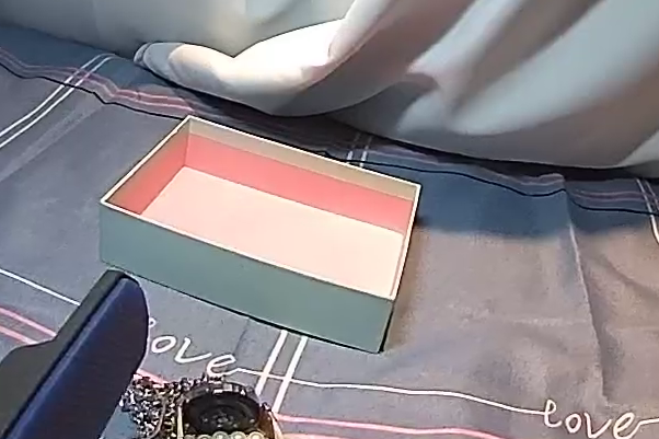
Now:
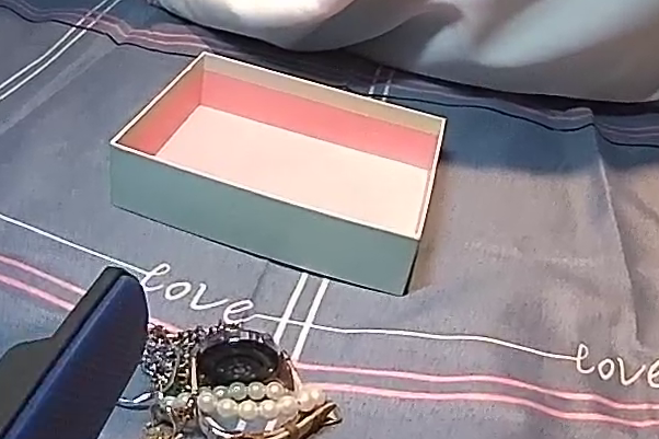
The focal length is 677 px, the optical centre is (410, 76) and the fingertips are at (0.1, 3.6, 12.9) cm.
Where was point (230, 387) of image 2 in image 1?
[214, 436]
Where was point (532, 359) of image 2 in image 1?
[502, 414]
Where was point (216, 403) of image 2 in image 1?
out of view
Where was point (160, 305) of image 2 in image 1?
[147, 358]
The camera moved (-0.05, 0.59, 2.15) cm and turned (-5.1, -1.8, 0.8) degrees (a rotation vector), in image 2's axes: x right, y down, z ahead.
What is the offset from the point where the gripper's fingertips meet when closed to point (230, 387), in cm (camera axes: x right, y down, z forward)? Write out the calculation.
Same point in image 1: (214, 436)
Lens distortion: too large to triangulate
Depth ≈ 27.7 cm
Right of the camera ≈ -8.2 cm
Down from the camera ≈ 14.2 cm
Offset = (right, down, depth) − fingertips = (-8.2, 14.2, 27.7) − (0.1, 3.6, 12.9) = (-8.3, 10.6, 14.8) cm
Is that point where the fingertips would close? no
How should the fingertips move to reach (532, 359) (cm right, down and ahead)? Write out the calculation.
Same point in image 1: (502, 414)
Lens distortion: too large to triangulate
Depth ≈ 34.9 cm
Right of the camera ≈ 6.8 cm
Down from the camera ≈ 15.8 cm
Offset = (right, down, depth) − fingertips = (6.8, 15.8, 34.9) − (0.1, 3.6, 12.9) = (6.7, 12.2, 22.0) cm
Is that point where the fingertips would close? no
